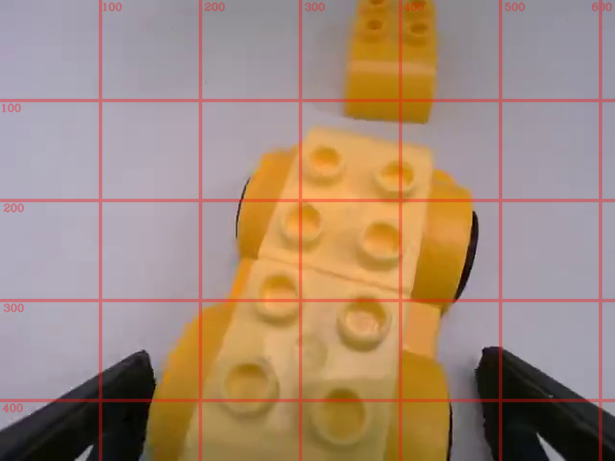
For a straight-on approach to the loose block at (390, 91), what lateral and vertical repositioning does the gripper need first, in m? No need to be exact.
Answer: 0.03 metres right / 0.06 metres up
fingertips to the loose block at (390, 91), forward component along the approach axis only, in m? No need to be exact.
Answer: 0.08 metres
